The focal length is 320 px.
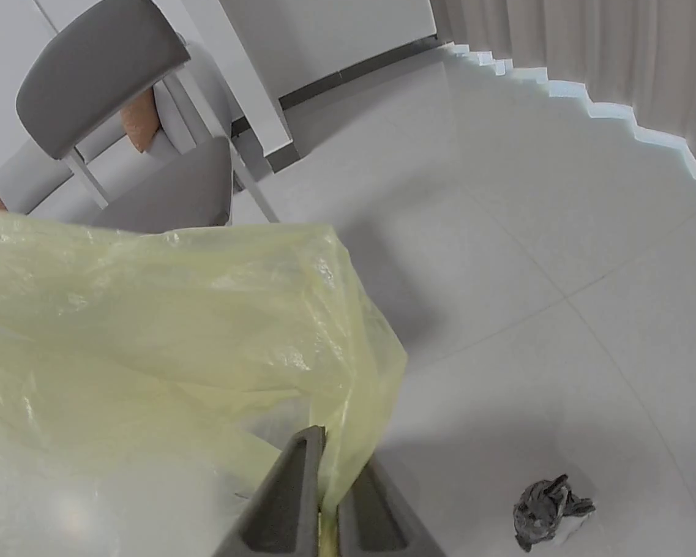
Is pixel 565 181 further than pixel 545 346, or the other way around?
pixel 565 181

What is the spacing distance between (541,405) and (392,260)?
477 millimetres

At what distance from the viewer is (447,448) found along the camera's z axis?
52.0cm

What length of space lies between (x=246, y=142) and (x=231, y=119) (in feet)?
0.751

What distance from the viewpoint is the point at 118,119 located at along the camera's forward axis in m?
1.251

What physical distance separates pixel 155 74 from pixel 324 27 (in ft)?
4.753

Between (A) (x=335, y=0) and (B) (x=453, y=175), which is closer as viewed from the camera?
(B) (x=453, y=175)

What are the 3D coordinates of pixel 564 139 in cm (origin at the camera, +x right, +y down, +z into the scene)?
(72.1, -44.7, 88.2)

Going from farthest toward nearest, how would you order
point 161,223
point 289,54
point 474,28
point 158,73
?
point 289,54
point 474,28
point 158,73
point 161,223

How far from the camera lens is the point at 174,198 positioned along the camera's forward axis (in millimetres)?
456

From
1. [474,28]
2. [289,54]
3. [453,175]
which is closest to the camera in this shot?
[453,175]

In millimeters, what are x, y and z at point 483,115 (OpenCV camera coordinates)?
(536, -624, 1101)

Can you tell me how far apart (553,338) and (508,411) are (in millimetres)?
172

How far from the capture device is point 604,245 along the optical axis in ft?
2.078

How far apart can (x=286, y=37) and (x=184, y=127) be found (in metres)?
0.945

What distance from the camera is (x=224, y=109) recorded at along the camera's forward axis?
5.001 ft

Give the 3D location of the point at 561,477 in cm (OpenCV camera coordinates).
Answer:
(25.5, 23.5, 30.2)

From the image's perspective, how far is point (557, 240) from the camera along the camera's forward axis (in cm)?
68.6

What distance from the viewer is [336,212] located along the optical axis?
101.2cm

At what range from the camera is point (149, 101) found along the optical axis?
929 millimetres

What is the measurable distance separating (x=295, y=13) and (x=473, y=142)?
1257mm

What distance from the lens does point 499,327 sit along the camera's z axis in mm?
621

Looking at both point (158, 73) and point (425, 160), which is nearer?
point (158, 73)
